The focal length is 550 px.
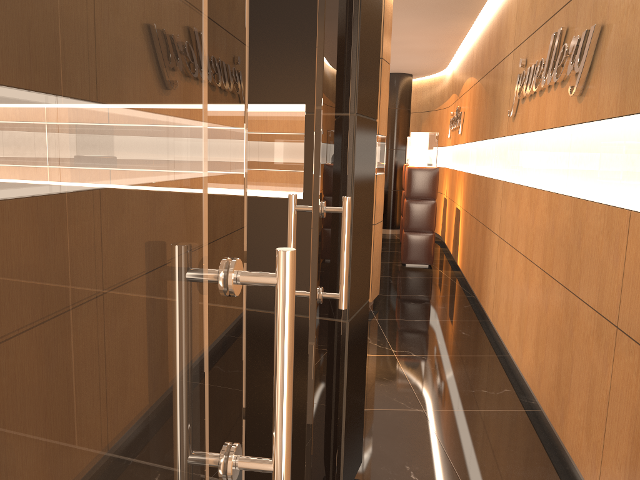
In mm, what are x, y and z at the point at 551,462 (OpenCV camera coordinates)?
(1280, 1228, 3064)

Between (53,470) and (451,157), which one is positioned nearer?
(53,470)

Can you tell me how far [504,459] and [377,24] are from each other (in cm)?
239

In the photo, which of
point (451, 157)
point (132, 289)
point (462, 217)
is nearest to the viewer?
point (132, 289)

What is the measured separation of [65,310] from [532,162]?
164 inches

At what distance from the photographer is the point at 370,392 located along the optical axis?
390 cm

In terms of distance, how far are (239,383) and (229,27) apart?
1.45ft

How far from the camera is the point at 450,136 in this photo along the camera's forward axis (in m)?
10.0

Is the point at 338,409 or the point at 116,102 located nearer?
the point at 116,102

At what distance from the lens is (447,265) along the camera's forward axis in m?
8.56

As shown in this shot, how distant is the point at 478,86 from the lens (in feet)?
22.7

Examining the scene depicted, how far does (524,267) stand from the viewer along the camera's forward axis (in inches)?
163

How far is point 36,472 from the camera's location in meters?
0.31

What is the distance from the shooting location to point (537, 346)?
145 inches

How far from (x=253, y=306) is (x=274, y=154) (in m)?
0.69

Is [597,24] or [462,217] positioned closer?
[597,24]

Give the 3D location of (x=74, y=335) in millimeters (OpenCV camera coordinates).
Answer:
(-150, 58, 338)

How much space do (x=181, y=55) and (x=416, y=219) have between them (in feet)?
26.0

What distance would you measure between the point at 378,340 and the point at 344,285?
3.55 m

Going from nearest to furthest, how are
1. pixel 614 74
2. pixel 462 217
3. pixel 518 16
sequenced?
pixel 614 74 → pixel 518 16 → pixel 462 217

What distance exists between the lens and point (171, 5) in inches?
18.0

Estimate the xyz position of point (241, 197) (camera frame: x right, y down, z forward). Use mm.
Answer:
(-99, -54, 699)

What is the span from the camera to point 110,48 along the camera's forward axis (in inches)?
14.3
